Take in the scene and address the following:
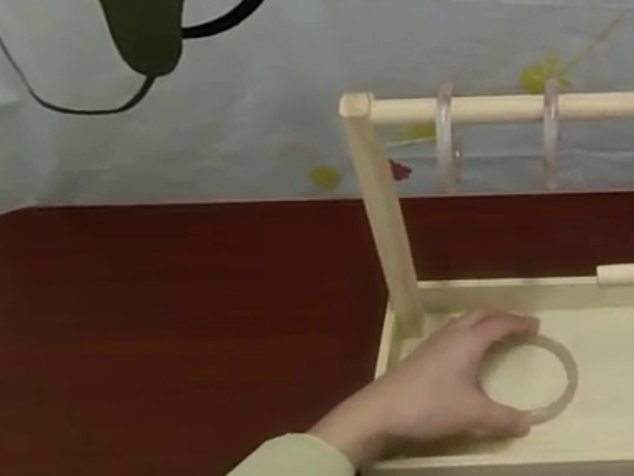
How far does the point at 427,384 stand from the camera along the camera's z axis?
1.617ft

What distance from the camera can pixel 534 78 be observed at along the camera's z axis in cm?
56.5

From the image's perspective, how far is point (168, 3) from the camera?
57.6cm

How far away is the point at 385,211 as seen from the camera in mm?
501

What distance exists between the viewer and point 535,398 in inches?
21.97

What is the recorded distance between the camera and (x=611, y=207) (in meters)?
0.687

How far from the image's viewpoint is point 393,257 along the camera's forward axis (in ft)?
1.775

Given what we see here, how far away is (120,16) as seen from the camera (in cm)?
58.9
